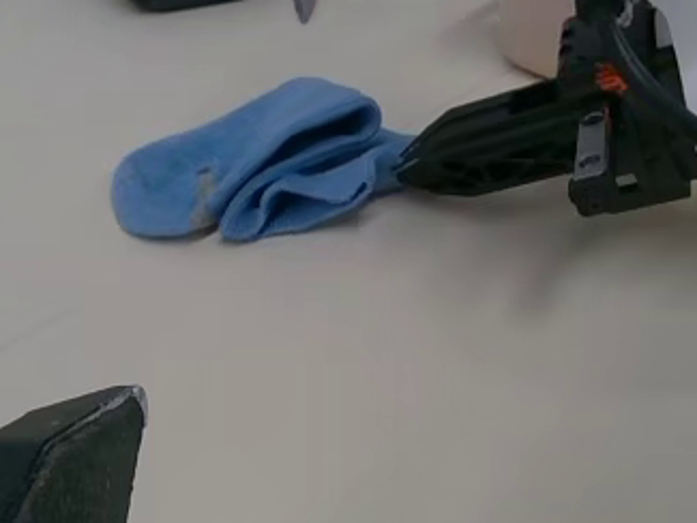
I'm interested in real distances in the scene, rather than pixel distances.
Measured point to point, point (520, 384) and point (37, 449) are 20 cm apart.
Given point (78, 1) and point (254, 376), the farther one from the lens is point (78, 1).
Straight-line distance, point (254, 376) to point (99, 157): 16 cm.
Between point (37, 449) and point (99, 157), the nearer to the camera turns out to be point (37, 449).
